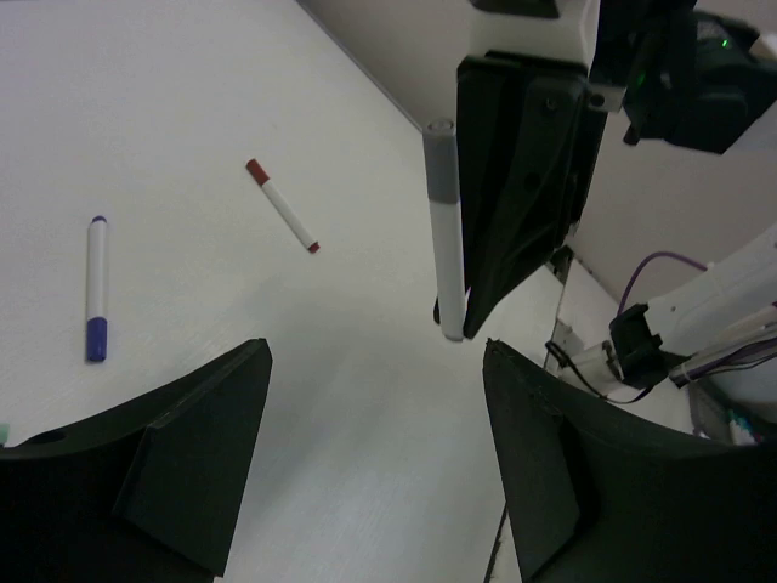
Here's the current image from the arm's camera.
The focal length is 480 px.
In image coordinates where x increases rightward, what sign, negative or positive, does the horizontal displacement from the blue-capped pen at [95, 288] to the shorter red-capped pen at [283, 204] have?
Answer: positive
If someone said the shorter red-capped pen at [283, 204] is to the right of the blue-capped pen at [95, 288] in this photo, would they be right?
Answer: yes
